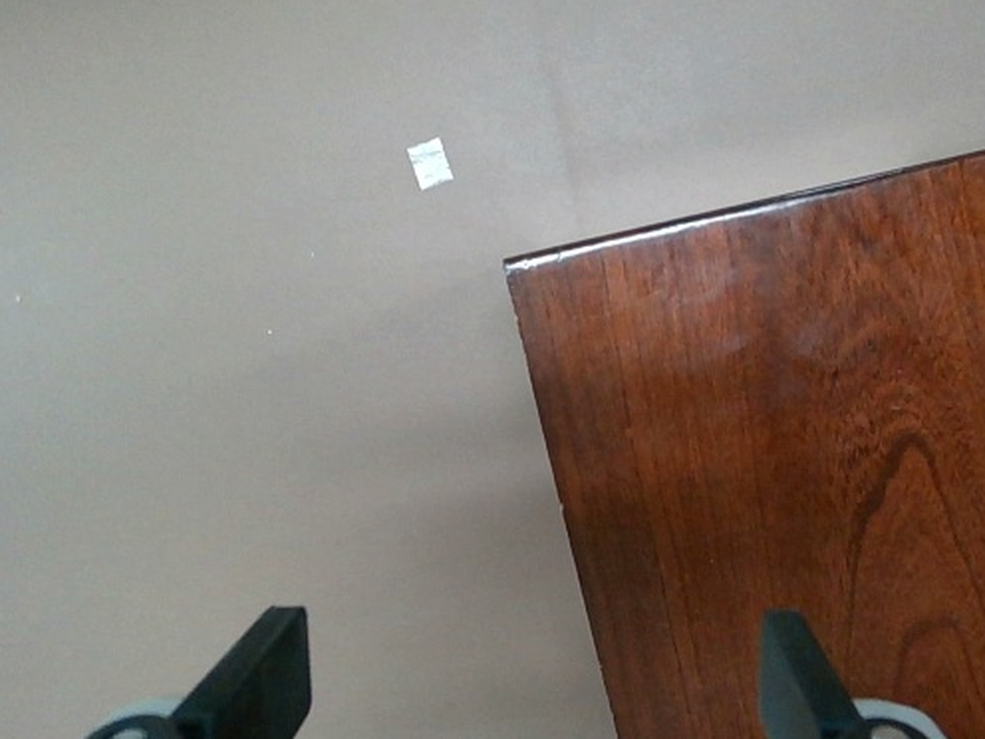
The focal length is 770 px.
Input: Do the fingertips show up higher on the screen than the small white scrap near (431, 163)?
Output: no
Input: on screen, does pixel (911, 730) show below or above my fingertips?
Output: below
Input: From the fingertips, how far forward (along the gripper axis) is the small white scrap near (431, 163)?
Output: 37.9 centimeters
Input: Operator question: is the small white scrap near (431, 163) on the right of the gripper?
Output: no
